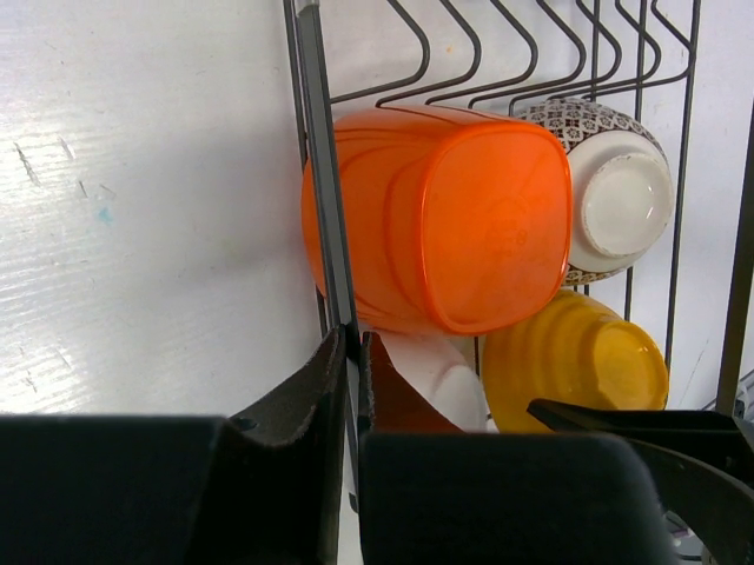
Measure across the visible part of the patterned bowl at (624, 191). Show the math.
Real size ≈ 9.6 cm
Opposite edges: (582, 100), (626, 266)
Size in the image = √((626 − 582)² + (266 − 100)²) = 172 px
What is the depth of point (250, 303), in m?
0.242
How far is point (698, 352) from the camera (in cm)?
48.4
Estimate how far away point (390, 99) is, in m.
0.254
